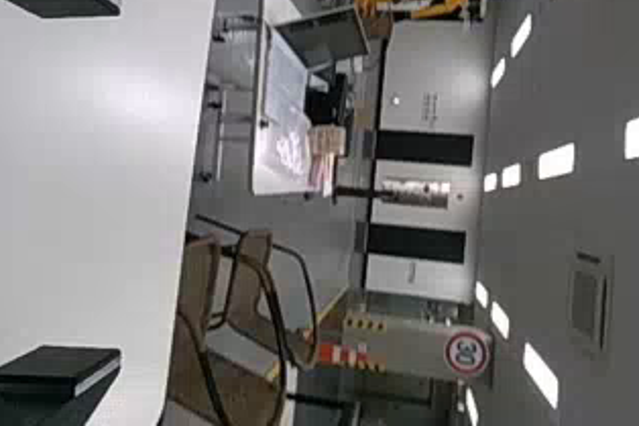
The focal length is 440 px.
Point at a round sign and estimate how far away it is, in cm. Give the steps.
Position in the image: (465, 345)
Edges: (451, 338), (481, 368)
Size in pixels = √((481 - 451)² + (368 - 338)²) = 42 px
Actual size ≈ 43.0 cm
Depth = focal length · actual size / size in pixels = 440 · 43.0 / 42 = 450.5 cm
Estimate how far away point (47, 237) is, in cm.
39.4
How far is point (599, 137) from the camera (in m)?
3.984
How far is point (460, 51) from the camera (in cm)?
1011.8
